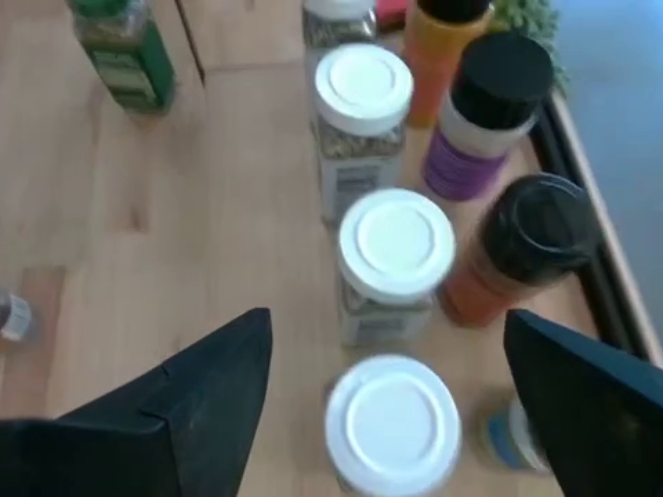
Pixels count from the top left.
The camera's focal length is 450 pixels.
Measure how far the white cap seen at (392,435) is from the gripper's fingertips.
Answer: 54mm
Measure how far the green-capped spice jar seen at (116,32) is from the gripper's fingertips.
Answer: 303mm
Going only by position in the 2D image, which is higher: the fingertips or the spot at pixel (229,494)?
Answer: the fingertips
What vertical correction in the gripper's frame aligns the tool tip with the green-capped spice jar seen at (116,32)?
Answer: 88mm up
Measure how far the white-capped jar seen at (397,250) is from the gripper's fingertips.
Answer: 64mm
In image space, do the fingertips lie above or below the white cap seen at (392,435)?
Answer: above
